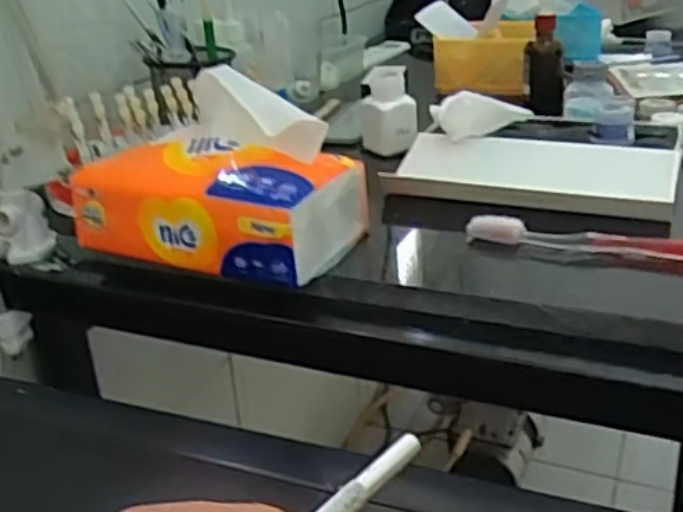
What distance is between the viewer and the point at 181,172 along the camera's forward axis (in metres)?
0.506

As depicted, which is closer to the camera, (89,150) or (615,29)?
(89,150)

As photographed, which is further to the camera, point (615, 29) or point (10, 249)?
point (615, 29)

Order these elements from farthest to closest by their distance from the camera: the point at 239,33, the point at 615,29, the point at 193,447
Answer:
the point at 615,29, the point at 239,33, the point at 193,447

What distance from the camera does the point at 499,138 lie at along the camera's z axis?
25.10 inches

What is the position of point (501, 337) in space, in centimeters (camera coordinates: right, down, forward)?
(9.5, 4.8, 45.4)

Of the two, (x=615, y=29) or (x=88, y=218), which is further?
(x=615, y=29)

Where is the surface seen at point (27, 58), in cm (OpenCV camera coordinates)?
(-21.4, -13.6, 54.4)

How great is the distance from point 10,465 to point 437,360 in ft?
1.040

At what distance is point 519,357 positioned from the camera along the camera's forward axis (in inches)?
17.72

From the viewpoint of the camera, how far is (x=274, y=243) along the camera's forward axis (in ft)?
1.523

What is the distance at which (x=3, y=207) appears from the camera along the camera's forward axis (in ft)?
1.855

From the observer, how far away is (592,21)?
102.4 cm

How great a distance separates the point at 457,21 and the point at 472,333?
1.936ft

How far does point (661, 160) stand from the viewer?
59.1 centimetres

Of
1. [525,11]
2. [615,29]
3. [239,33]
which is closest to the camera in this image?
[239,33]

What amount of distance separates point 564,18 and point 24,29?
709 mm

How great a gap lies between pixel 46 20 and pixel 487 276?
0.390 meters

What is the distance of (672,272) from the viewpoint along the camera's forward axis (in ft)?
1.564

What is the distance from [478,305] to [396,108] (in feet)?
0.924

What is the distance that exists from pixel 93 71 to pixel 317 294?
0.950ft

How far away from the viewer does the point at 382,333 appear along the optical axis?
0.483 meters

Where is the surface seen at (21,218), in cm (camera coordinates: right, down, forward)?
(-22.6, -2.7, 57.0)
